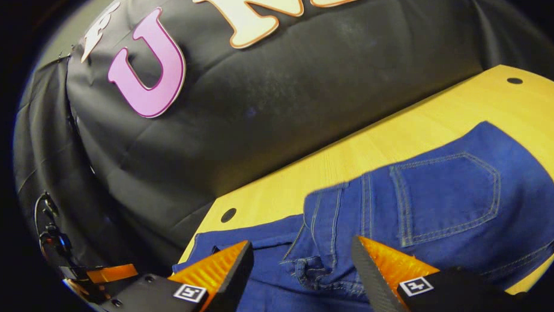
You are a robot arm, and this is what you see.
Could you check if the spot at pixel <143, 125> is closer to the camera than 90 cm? yes
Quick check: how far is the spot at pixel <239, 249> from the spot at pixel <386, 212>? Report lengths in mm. around 150 mm
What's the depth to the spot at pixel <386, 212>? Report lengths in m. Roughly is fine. around 0.17 m
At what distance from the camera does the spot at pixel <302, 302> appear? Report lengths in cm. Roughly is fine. around 15 cm
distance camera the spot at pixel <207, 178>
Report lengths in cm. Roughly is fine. around 60 cm
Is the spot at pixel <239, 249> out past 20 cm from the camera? no
